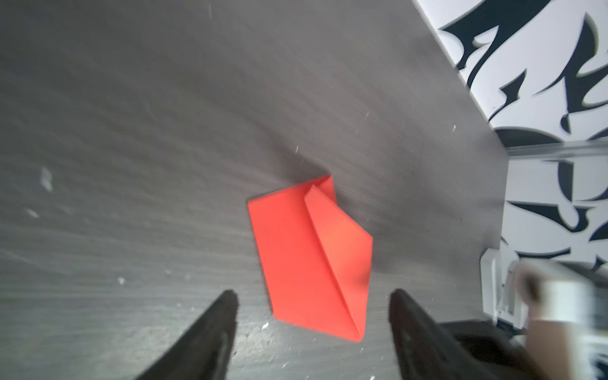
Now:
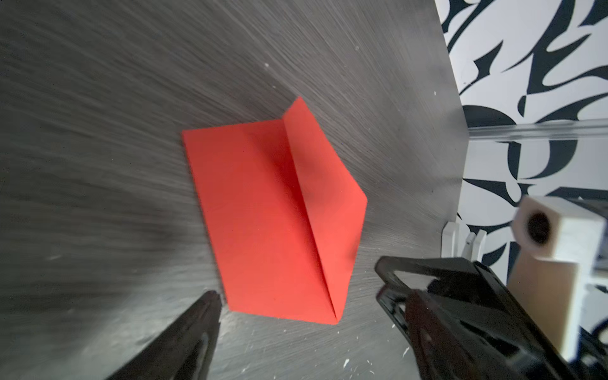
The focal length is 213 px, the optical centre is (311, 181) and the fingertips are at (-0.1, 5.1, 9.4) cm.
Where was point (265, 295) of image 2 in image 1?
[299, 309]
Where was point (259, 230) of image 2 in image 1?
[294, 261]
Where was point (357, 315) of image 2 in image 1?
[380, 336]
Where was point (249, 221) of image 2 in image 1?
[287, 255]
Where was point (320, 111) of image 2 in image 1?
[338, 169]
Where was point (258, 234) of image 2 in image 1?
[293, 264]
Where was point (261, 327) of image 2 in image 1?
[296, 334]
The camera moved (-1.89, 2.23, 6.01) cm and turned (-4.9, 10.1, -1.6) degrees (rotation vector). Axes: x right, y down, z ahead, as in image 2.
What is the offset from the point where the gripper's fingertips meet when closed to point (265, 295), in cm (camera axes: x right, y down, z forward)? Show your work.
Match in image 1: (299, 309)
Lens distortion: small
Without the rotation = (299, 309) rotated by (4.9, -10.1, 1.6) degrees = (259, 287)
Shift in y = 287 - 295 = -8 px, too small to triangulate
Estimated depth ≈ 15.0 cm
Right of the camera ≈ -3.2 cm
Down from the camera ≈ 7.5 cm
Offset = (right, down, depth) - fingertips = (-3.2, 7.5, 15.0) - (-0.1, 5.1, 9.4) = (-3.1, 2.4, 5.6) cm
Would closing now pinch that exact spot? no
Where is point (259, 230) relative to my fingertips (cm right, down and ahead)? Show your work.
Match in image 1: (294, 261)
Lens distortion: small, but non-square pixels can throw off triangulation
Estimated depth ≈ 13.8 cm
Right of the camera ≈ -3.3 cm
Down from the camera ≈ 2.9 cm
Offset = (right, down, depth) - fingertips = (-3.3, 2.9, 13.8) - (-0.1, 5.1, 9.4) = (-3.2, -2.2, 4.4) cm
Would closing now pinch that exact spot? no
